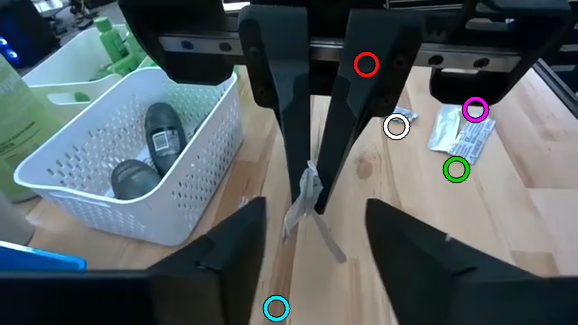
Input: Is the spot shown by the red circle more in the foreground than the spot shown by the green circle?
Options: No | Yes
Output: Yes
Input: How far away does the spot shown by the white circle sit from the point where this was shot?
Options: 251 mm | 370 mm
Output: 370 mm
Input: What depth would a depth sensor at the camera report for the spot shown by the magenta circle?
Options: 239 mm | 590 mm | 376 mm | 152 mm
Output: 376 mm
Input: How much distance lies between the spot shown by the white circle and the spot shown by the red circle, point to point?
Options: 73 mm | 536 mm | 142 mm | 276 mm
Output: 276 mm
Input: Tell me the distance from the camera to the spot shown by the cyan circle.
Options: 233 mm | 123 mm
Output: 233 mm
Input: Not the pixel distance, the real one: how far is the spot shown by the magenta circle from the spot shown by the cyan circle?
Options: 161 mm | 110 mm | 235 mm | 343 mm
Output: 343 mm
